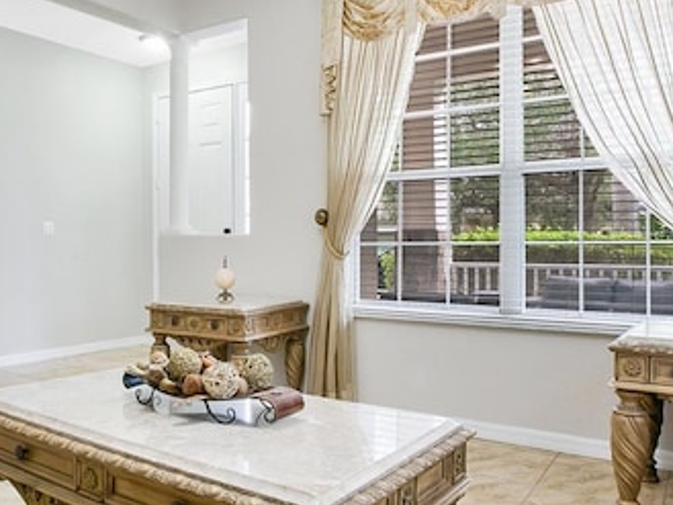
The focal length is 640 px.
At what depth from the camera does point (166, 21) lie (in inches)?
176

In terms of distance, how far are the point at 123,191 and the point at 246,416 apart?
16.7ft

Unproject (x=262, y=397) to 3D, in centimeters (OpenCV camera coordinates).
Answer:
(-21, 41, 177)

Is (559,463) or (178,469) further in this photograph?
(559,463)

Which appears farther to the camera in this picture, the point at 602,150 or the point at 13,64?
the point at 13,64

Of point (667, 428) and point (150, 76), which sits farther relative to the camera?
point (150, 76)

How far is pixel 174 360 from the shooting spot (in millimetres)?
1839

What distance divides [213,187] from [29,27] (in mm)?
2121

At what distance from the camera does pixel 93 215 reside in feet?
19.5

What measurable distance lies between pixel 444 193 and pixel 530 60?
809mm

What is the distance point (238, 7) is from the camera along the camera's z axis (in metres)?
4.34

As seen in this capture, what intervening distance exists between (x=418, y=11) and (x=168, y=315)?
2.23 meters

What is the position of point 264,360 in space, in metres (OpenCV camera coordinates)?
(-0.22, 0.32, 1.85)

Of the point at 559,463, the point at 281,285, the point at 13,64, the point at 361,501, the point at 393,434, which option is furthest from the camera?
the point at 13,64

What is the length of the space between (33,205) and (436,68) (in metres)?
3.64

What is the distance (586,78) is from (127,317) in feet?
15.4

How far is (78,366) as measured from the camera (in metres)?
5.13

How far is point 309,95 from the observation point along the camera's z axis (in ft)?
13.3

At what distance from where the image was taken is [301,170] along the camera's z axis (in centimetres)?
408

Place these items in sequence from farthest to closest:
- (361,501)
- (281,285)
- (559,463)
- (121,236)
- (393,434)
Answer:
(121,236) > (281,285) > (559,463) > (393,434) > (361,501)

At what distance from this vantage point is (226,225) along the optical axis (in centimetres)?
592

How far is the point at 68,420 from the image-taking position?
168 centimetres

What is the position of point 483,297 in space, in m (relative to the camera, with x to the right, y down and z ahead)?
(0.78, 0.25, 3.74)
